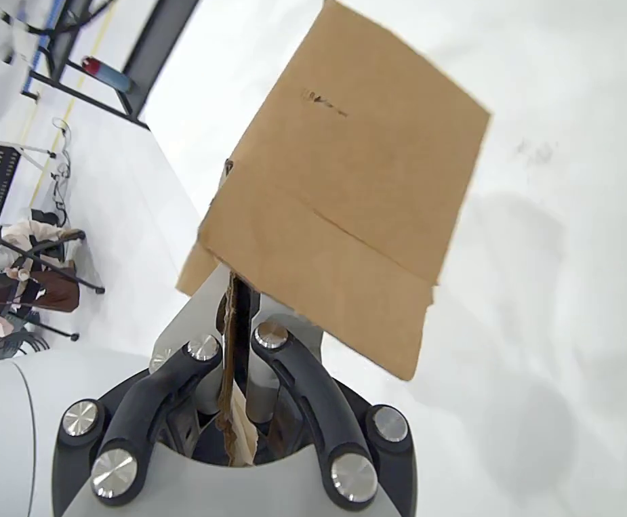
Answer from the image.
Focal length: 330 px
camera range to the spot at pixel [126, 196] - 171.0 cm
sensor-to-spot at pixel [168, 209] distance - 145.6 cm
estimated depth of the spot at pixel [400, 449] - 7.5 cm
